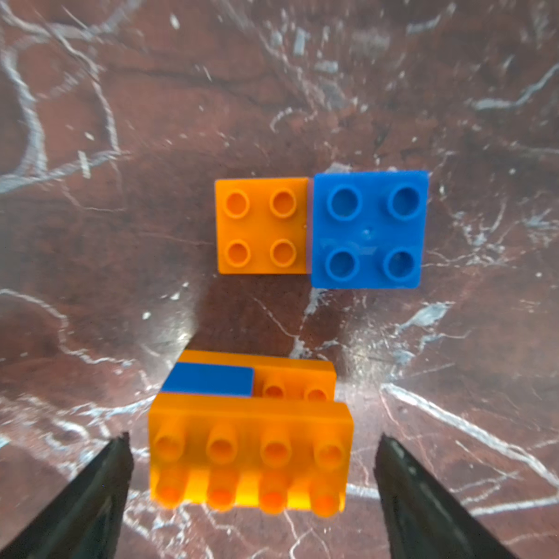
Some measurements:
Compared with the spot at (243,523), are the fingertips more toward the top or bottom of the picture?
Top

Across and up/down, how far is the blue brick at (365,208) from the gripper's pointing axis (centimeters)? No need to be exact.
Right: 3 centimeters, up: 6 centimeters

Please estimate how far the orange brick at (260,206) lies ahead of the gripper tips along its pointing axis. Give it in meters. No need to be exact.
Approximately 0.05 meters

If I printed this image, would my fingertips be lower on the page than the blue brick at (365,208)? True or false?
True

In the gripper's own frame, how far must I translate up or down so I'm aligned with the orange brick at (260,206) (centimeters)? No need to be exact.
Up: 6 centimeters

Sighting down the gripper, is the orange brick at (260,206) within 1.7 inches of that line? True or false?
False

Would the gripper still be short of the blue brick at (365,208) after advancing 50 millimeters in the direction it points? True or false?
False

